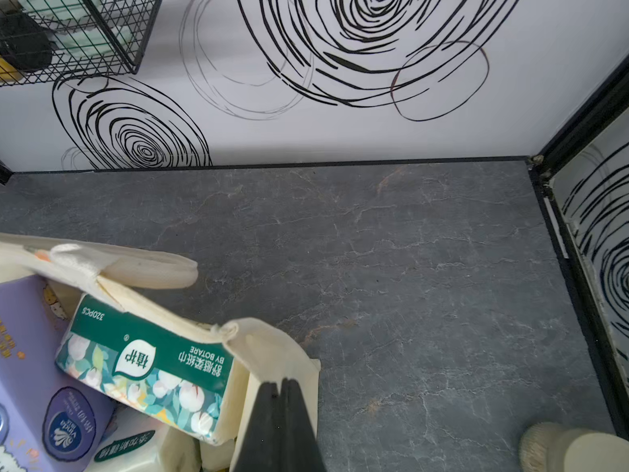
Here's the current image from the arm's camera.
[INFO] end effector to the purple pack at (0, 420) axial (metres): 0.044
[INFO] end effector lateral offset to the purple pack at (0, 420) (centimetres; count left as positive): 18.1
